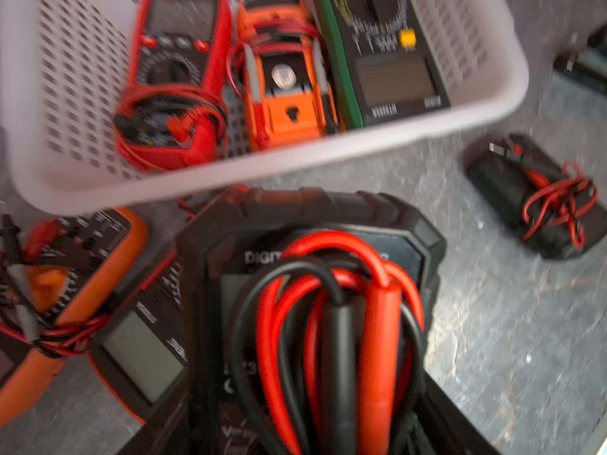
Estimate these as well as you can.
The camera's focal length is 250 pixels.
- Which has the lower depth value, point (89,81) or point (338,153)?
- point (338,153)
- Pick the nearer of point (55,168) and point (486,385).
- point (55,168)
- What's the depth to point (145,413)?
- about 20 cm
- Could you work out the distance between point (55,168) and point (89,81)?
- about 10 cm
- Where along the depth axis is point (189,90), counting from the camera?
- about 21 cm
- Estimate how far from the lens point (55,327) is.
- about 19 cm
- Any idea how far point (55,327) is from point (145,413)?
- about 9 cm
